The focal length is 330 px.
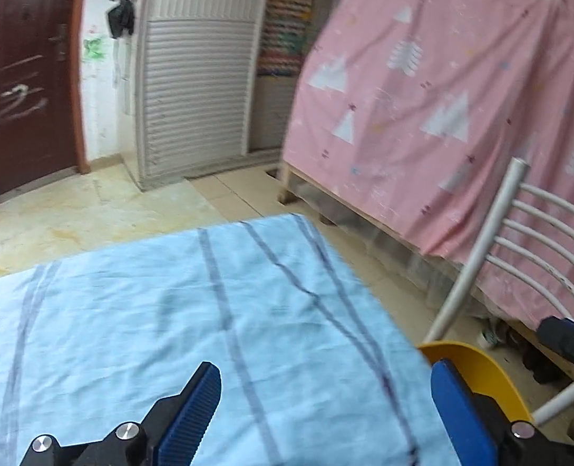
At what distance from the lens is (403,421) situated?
0.16m

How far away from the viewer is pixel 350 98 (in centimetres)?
135.9

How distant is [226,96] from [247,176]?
0.56 metres

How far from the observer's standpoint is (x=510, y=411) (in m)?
0.28

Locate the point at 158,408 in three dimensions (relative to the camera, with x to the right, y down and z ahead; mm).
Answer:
(-39, 49, 79)

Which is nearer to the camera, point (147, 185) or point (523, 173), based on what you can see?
point (523, 173)

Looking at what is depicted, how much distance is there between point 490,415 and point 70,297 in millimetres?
270

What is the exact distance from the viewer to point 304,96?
1542 millimetres

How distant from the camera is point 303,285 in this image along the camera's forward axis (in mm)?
250

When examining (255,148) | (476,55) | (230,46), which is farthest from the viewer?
(255,148)

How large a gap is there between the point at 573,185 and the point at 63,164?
114.86 inches

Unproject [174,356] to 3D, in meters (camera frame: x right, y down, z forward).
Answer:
(-0.073, 0.075, 0.186)

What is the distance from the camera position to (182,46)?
1.54 metres

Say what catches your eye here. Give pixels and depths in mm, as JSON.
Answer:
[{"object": "pink curtain", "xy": [506, 98], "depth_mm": 893}, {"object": "bin", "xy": [474, 366], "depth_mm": 344}, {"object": "light blue tablecloth", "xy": [137, 324], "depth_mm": 201}]

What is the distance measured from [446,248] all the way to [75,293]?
1180mm

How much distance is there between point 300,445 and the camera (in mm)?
144

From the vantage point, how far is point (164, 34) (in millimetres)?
1433
